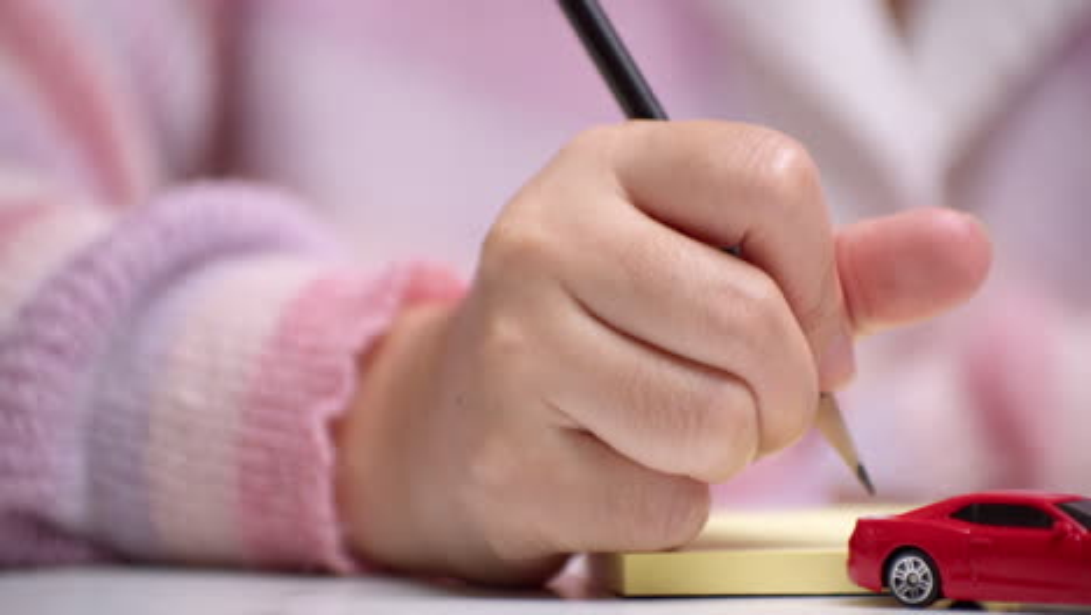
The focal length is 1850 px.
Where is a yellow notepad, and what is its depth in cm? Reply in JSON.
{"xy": [747, 557], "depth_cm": 29.4}
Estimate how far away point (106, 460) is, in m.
0.385
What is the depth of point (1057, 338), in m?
0.390
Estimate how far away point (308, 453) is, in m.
0.368
